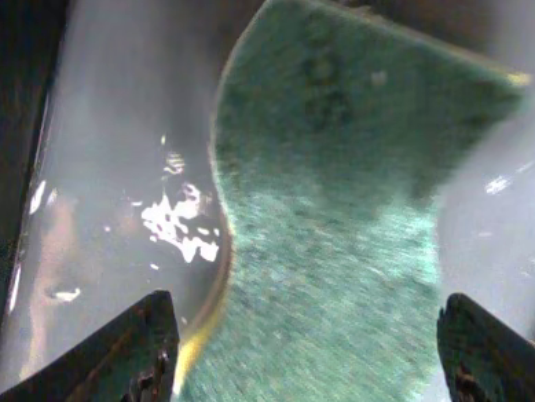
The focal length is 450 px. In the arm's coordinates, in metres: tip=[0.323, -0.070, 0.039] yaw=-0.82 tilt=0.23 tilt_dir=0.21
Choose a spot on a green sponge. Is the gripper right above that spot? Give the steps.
Green sponge: pixel (333, 212)
Spot straight below the gripper: (296, 257)
Error right in the image ≈ 0.009 m
Error up in the image ≈ 0.013 m
Image right, in the arm's axes = (cos(yaw), sin(yaw)) = (cos(-0.82), sin(-0.82)) = (0.682, -0.731)
Image up, in the arm's axes = (-sin(yaw), cos(yaw)) = (0.731, 0.682)
Move = error right × image right + error up × image up = 0.009 × (0.682, -0.731) + 0.013 × (0.731, 0.682) = (0.016, 0.002) m
Target = tip + move = (0.323, -0.070) + (0.016, 0.002) = (0.339, -0.068) m
Length of the move = √(0.016² + 0.002²) = 0.016 m
Lined up (within 0.02 m)? 0.016 < 0.02, so yes
